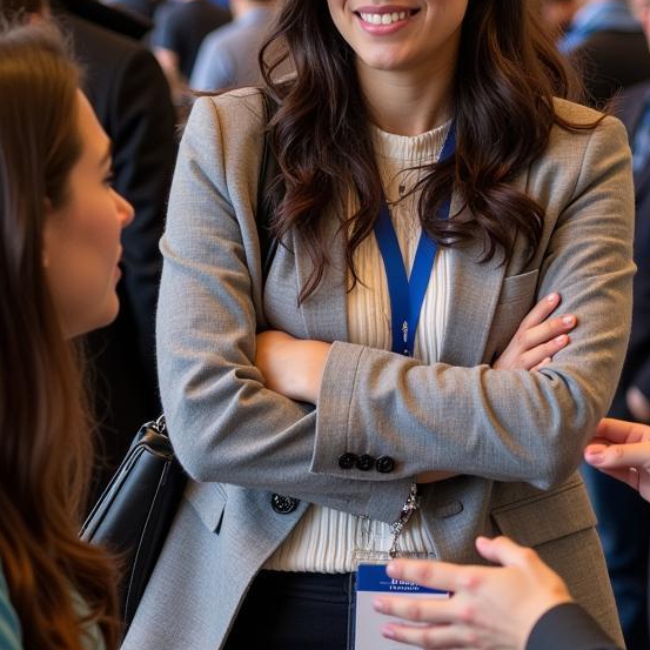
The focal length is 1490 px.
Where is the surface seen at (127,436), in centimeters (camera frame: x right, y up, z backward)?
(-40, -23, -309)

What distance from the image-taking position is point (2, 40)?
127 cm

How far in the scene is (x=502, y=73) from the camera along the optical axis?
1873mm

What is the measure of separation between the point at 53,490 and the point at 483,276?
2.27 feet

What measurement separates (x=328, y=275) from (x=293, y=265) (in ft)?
0.15

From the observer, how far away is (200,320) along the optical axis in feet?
5.77

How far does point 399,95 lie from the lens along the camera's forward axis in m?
1.88

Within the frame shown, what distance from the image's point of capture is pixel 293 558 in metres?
1.74

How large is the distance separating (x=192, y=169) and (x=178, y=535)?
1.45ft

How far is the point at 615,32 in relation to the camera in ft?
17.6

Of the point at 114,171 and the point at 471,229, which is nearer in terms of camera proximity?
the point at 471,229

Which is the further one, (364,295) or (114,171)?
(114,171)

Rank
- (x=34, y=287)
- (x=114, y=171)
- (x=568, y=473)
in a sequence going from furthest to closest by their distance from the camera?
(x=114, y=171)
(x=568, y=473)
(x=34, y=287)

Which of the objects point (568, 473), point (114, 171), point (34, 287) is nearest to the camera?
point (34, 287)

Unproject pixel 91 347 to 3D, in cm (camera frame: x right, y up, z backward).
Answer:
(-46, -4, -300)

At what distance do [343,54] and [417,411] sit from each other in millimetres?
512

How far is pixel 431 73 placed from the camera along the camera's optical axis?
188 centimetres

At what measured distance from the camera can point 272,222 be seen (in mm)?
1805

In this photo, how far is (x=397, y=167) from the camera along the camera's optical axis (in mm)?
1860

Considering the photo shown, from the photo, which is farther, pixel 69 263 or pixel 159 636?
pixel 159 636

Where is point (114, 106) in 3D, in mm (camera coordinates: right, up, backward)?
(-428, 446, -3057)

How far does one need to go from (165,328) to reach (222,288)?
0.27 ft

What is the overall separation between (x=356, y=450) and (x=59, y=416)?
51cm
